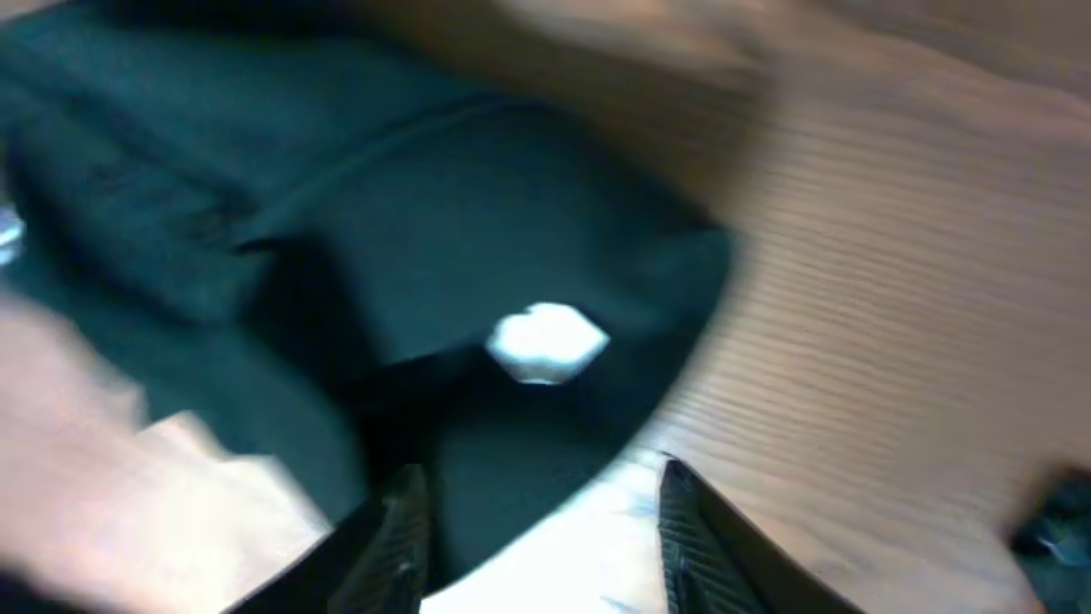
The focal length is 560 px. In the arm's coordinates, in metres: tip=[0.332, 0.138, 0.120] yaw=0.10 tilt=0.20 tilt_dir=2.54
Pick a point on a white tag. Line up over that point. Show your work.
White tag: pixel (546, 340)
Going straight down, the gripper lands at: (593, 294)
Offset right in the image: about -0.018 m
Offset up in the image: about -0.017 m
Image right, in the arm's axes = (cos(yaw), sin(yaw)) = (cos(0.10), sin(0.10)) = (0.995, 0.100)
Image up, in the arm's axes = (-sin(yaw), cos(yaw)) = (-0.100, 0.995)
Move = offset right * image right + offset up * image up = -0.018 * (0.995, 0.100) + (-0.017) * (-0.100, 0.995) = (-0.016, -0.019) m
Goal = tip + move = (0.332, 0.138) + (-0.016, -0.019) = (0.316, 0.119) m
Distance to move = sqrt((-0.016)^2 + (-0.019)^2) = 0.025 m
Lined up to begin with (within 0.02 m)? 0.025 >= 0.02, so no
